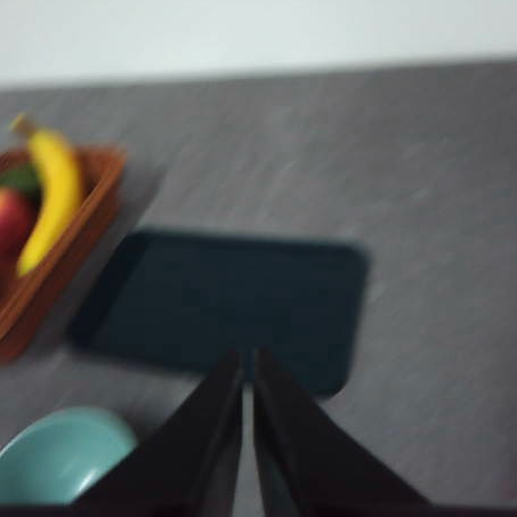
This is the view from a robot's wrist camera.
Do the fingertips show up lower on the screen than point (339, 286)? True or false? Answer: True.
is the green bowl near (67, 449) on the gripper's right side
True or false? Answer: False.
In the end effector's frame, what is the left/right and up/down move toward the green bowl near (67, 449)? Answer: Left 13.4 centimeters and down 21.5 centimeters.
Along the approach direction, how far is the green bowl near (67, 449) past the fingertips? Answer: ~20.3 centimeters.
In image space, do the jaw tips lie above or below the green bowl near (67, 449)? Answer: Above.
